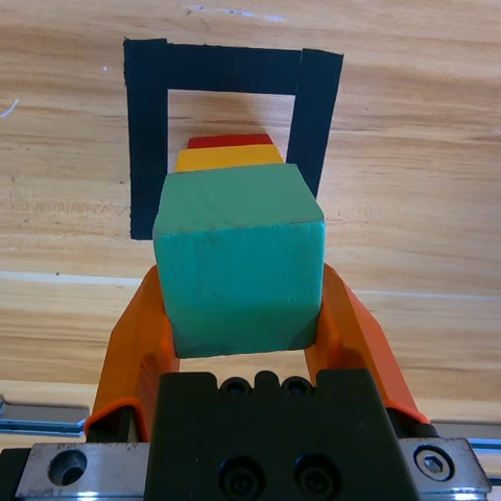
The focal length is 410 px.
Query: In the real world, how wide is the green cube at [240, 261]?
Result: 4.1 cm
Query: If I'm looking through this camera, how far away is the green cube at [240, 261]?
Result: 10.0 cm
